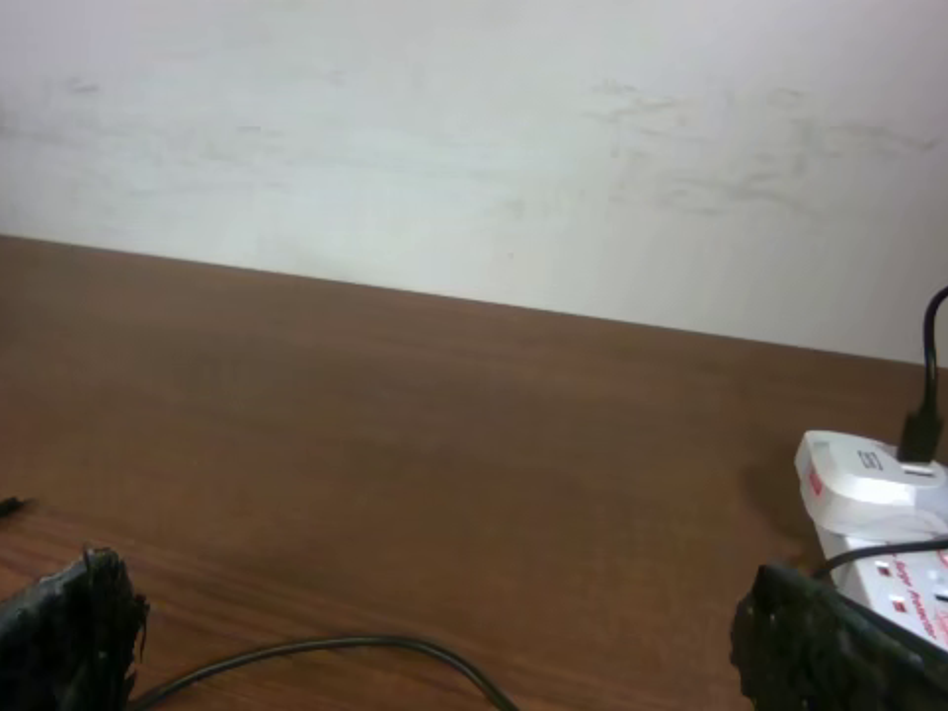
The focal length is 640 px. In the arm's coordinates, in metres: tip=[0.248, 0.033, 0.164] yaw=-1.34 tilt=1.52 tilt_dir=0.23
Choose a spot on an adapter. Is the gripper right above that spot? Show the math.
Adapter: pixel (864, 474)
Going straight down, the gripper lands: below the picture
Error right in the picture ~ 0.219 m
Error up in the picture ~ 0.193 m
Picture right, in the arm's axes = (cos(yaw), sin(yaw)) = (cos(-1.34), sin(-1.34)) = (0.229, -0.973)
Picture up, in the arm's axes = (-sin(yaw), cos(yaw)) = (0.973, 0.229)
Move = error right * picture right + error up * picture up = 0.219 * (0.229, -0.973) + 0.193 * (0.973, 0.229) = (0.238, -0.169) m
Goal = tip + move = (0.248, 0.033) + (0.238, -0.169) = (0.486, -0.136) m
Distance to move = sqrt(0.238**2 + (-0.169)**2) = 0.292 m
Lined up (within 0.02 m)? 0.292 >= 0.02, so no
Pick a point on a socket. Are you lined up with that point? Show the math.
Socket: pixel (935, 591)
Going straight down, the gripper lands: below the picture
Error right in the picture ~ 0.236 m
Error up in the picture ~ 0.146 m
Picture right, in the arm's axes = (cos(yaw), sin(yaw)) = (cos(-1.34), sin(-1.34)) = (0.229, -0.973)
Picture up, in the arm's axes = (-sin(yaw), cos(yaw)) = (0.973, 0.229)
Move = error right * picture right + error up * picture up = 0.236 * (0.229, -0.973) + 0.146 * (0.973, 0.229) = (0.196, -0.196) m
Goal = tip + move = (0.248, 0.033) + (0.196, -0.196) = (0.444, -0.163) m
Distance to move = sqrt(0.196**2 + (-0.196)**2) = 0.277 m
Lined up (within 0.02 m)? 0.277 >= 0.02, so no
